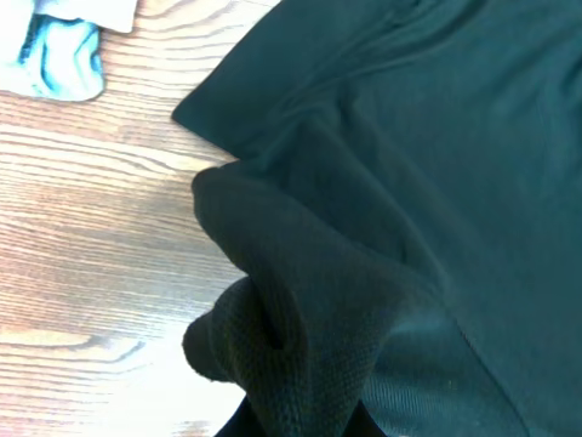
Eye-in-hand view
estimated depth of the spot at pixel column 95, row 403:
342 millimeters
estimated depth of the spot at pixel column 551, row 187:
333 millimeters
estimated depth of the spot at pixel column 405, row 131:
315 millimeters
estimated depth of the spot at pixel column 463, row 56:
315 millimeters
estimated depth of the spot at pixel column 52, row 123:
303 millimeters
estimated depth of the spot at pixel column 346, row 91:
307 millimeters
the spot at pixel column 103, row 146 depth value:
308 millimeters
